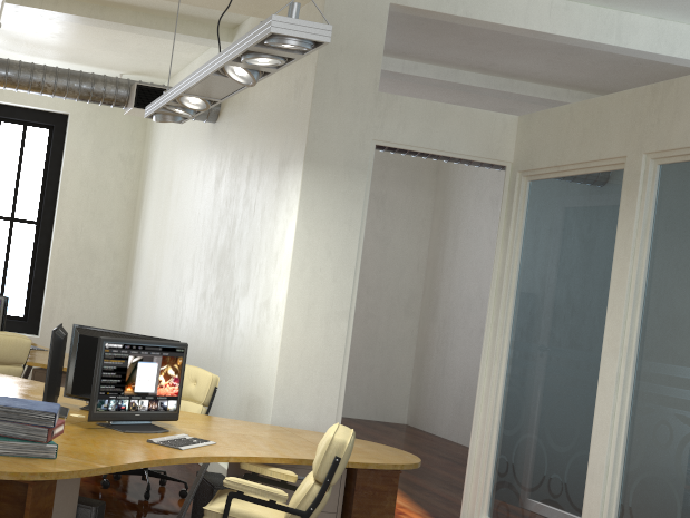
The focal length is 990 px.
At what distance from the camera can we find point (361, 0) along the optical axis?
321 inches

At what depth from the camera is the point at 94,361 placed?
6.52 meters

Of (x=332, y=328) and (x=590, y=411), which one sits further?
(x=332, y=328)

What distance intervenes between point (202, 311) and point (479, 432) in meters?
3.09

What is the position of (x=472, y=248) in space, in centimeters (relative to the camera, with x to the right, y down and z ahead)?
(174, -14, 1496)

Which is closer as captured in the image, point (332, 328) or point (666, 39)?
point (332, 328)

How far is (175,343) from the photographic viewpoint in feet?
20.5

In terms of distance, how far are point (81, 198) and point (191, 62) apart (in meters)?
3.06

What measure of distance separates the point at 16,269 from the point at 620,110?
16.5 m

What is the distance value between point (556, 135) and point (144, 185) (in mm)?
7268

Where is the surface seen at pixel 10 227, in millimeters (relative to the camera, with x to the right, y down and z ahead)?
(-4843, -459, 13908)

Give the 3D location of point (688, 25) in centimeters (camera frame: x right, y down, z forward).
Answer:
(282, -199, 930)

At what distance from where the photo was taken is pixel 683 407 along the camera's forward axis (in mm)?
6705

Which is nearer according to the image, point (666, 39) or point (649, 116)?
point (649, 116)

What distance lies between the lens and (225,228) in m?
9.76

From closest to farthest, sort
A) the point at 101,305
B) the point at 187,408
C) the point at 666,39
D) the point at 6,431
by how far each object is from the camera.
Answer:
1. the point at 6,431
2. the point at 187,408
3. the point at 666,39
4. the point at 101,305

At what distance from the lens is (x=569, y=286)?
7.90 metres

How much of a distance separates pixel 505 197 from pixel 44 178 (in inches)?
310

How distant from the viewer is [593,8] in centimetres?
896

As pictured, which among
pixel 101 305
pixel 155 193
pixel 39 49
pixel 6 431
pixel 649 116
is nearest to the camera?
pixel 6 431

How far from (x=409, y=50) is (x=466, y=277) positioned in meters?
4.92

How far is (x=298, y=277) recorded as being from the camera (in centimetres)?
796

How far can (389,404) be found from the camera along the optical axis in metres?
15.9
